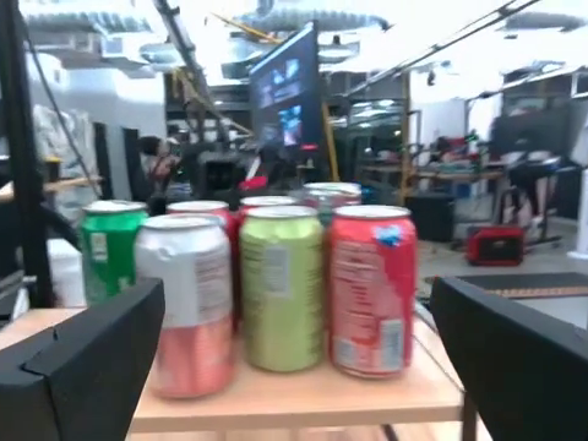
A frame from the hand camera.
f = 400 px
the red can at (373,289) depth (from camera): 28 centimetres
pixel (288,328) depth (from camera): 30 centimetres
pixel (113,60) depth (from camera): 455 centimetres
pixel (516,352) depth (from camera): 8 centimetres
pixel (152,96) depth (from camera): 467 centimetres
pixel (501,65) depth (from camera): 469 centimetres
